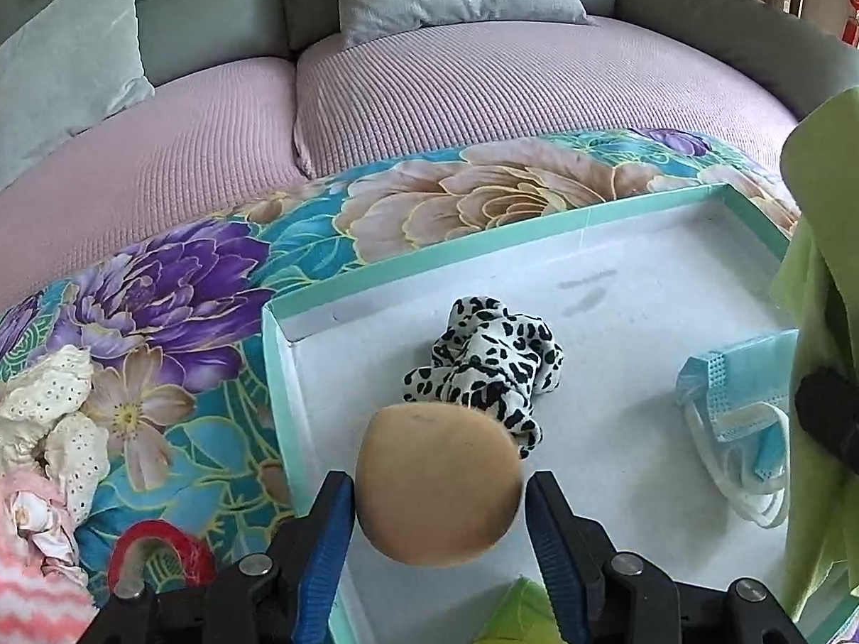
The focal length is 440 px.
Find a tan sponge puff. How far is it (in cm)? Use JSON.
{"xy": [439, 492], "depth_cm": 10.9}
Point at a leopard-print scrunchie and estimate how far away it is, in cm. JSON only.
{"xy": [489, 366], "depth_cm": 14.1}
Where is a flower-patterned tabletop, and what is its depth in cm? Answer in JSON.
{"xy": [170, 309], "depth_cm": 22.4}
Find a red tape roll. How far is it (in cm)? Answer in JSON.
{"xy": [162, 552], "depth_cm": 15.3}
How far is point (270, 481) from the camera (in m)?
0.170
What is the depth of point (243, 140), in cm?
36.2
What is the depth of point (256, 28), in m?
0.563
